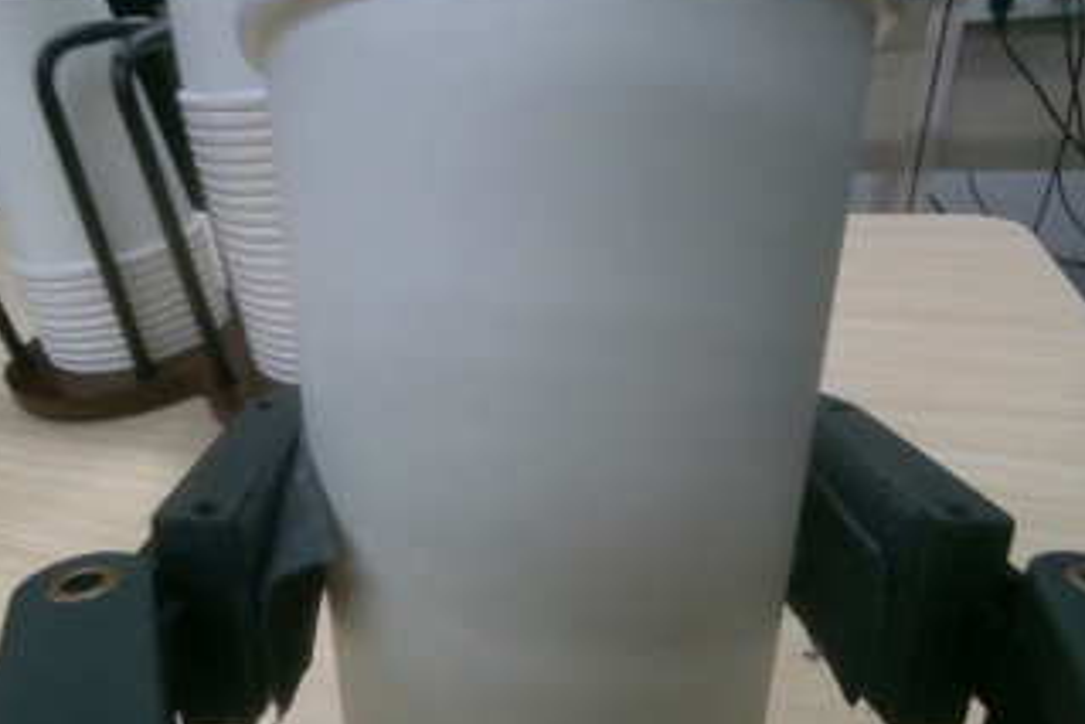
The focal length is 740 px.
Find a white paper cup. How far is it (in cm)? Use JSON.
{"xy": [562, 137], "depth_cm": 5.1}
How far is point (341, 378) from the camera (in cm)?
6.6
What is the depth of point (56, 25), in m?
0.246
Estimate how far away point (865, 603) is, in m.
0.071
